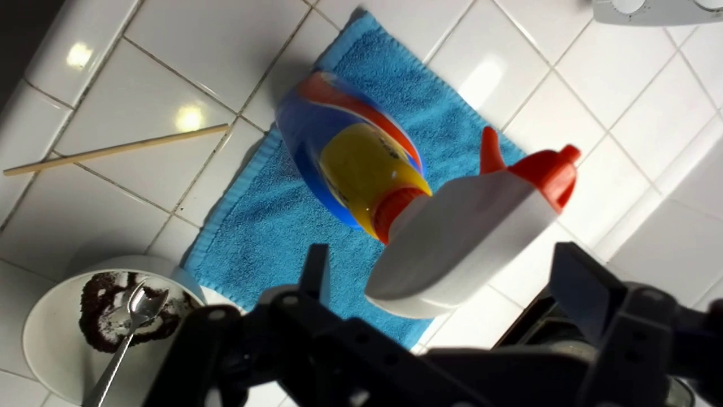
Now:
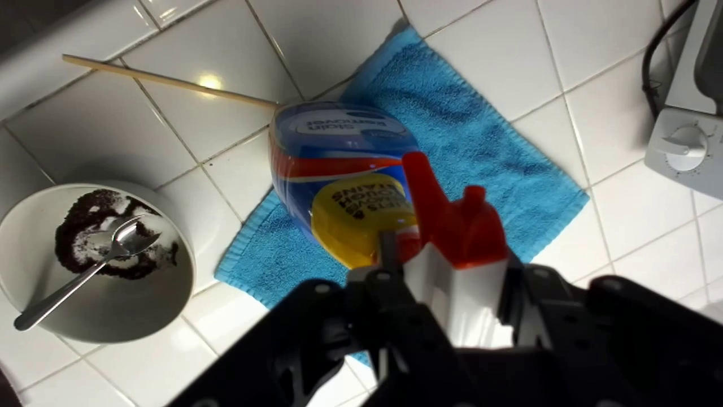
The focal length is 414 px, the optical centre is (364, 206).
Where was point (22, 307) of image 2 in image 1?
[80, 401]
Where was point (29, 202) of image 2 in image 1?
[38, 310]
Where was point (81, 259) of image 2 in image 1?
[113, 338]
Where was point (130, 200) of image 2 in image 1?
[127, 272]
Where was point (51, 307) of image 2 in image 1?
[104, 391]
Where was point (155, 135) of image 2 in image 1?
[120, 205]
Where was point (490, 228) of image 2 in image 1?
moved
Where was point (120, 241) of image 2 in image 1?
[135, 310]
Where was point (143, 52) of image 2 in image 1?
[69, 136]
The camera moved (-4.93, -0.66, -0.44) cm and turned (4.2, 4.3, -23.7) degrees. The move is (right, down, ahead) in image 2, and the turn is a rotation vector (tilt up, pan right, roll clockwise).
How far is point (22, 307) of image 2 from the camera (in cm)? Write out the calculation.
Match in image 1: (80, 401)
Lens distortion: small
Without the rotation = (80, 401) rotated by (-4.2, -4.3, 23.7) degrees = (-44, 301)
Parallax in x = -44 − 22 = -66 px
Pixels from centre = -44 − 364 = -408 px
Depth = (focal length × move right − pixels from centre × move ahead) ÷ parallax = (414 × (-4.93) − (-408) × (-0.44)) ÷ (-66) = (-2041.02 − 179.52) ÷ (-66) = -2220.54 ÷ (-66) = 33.6 cm
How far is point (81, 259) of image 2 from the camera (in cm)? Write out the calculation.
Match in image 1: (113, 338)
Lens distortion: small
Without the rotation = (113, 338) rotated by (-4.2, -4.3, 23.7) degrees = (23, 251)
Parallax in x = 23 − 81 = -58 px
Pixels from centre = 23 − 364 = -341 px
Depth = (focal length × move right − pixels from centre × move ahead) ÷ parallax = (414 × (-4.93) − (-341) × (-0.44)) ÷ (-58) = (-2041.02 − 150.04) ÷ (-58) = -2191.06 ÷ (-58) = 37.8 cm
